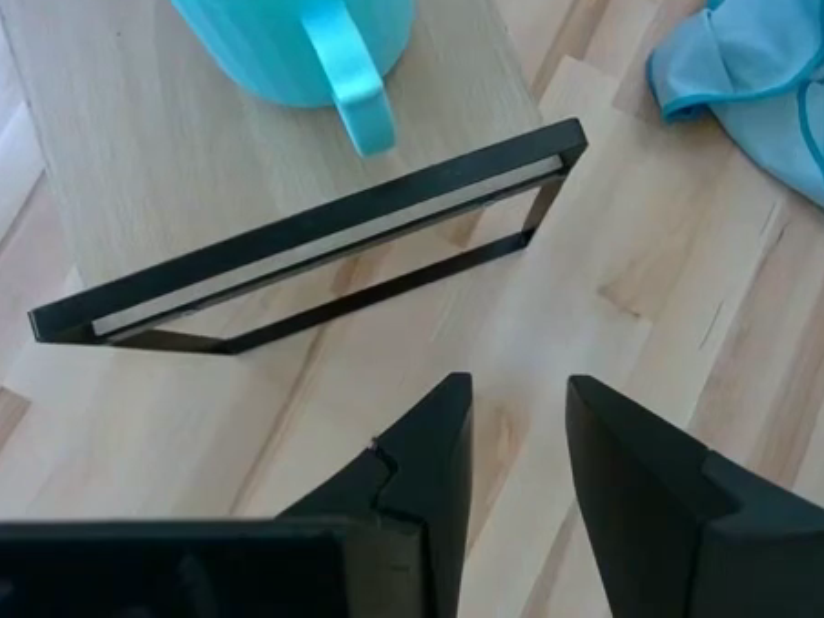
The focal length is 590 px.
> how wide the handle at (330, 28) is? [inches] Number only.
0.5
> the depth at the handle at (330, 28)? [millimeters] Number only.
164
